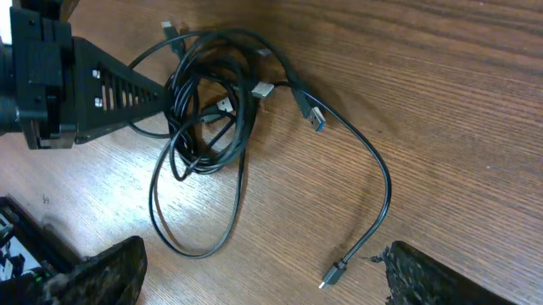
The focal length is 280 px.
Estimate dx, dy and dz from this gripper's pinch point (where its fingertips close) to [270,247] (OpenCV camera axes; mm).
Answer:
(1, 41, 121)

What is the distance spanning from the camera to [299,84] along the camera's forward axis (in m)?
0.201

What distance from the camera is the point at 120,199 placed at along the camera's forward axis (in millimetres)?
299

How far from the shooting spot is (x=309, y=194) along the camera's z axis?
20.2 centimetres

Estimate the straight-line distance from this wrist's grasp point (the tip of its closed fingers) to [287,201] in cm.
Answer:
11.6

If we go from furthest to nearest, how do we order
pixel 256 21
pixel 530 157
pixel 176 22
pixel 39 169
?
pixel 39 169, pixel 176 22, pixel 256 21, pixel 530 157

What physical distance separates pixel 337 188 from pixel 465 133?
0.083m

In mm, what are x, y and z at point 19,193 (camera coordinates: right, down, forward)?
(-368, 62, 401)

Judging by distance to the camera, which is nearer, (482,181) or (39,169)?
(482,181)

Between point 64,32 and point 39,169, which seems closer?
point 64,32

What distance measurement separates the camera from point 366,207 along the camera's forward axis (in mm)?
184

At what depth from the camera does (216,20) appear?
0.243m

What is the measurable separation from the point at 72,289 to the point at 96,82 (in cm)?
17.1

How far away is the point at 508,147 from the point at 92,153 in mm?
381

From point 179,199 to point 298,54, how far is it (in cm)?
16.8

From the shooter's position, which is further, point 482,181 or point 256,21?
point 256,21

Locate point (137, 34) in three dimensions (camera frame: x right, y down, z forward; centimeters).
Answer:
(-13.9, -12.4, 29.0)

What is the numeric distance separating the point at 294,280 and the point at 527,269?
0.449ft

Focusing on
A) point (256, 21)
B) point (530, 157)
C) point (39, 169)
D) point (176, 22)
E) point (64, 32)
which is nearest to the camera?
point (530, 157)

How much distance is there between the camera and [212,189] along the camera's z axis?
242mm

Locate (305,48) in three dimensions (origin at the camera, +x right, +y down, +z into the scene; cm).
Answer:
(2.7, -7.7, 20.5)

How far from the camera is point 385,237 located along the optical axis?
7.01 inches

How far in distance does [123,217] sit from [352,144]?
251mm

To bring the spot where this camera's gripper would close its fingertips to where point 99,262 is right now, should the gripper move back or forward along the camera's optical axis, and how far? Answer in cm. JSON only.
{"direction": "back", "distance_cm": 2.3}

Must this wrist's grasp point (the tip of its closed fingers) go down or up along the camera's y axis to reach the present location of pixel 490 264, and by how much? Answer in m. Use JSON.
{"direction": "down", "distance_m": 0.029}

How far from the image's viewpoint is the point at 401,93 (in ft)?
0.573

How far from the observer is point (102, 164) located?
0.313 m
